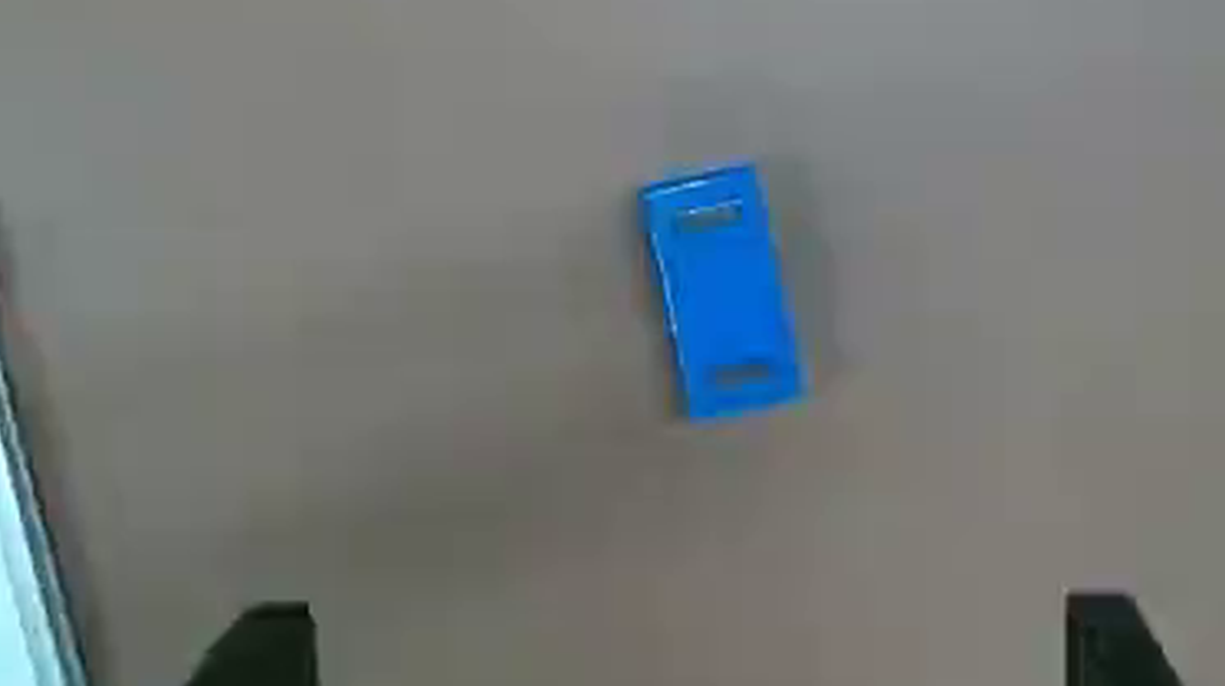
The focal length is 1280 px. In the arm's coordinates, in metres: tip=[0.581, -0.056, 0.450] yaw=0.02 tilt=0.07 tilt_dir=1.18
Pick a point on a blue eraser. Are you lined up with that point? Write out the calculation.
Blue eraser: at (707, 221)
Going straight down, the gripper lands at: (731, 235)
Offset right in the image ≈ -0.011 m
Offset up in the image ≈ 0.006 m
Image right, in the arm's axes = (cos(yaw), sin(yaw)) = (cos(0.02), sin(0.02)) = (1.000, 0.020)
Image up, in the arm's axes = (-sin(yaw), cos(yaw)) = (-0.020, 1.000)
Move = offset right × image right + offset up × image up = -0.011 × (1.000, 0.020) + 0.006 × (-0.020, 1.000) = (-0.011, 0.006) m
New position = tip + move = (0.581, -0.056) + (-0.011, 0.006) = (0.570, -0.050) m
Length of the move = √((-0.011)² + 0.006²) = 0.013 m
Lined up (within 0.02 m)? 0.013 < 0.02, so yes
